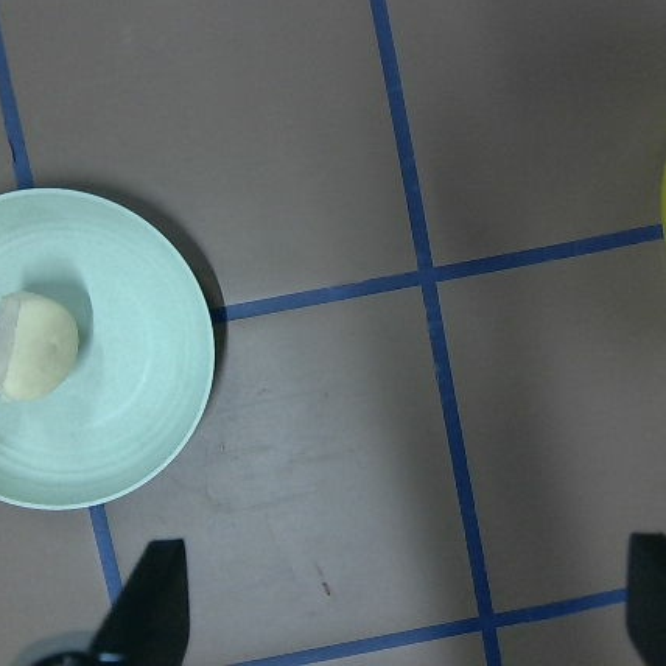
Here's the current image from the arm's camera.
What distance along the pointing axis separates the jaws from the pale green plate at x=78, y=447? 30.8 cm
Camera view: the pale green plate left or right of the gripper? left
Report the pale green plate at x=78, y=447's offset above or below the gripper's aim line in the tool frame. 7.6 cm down
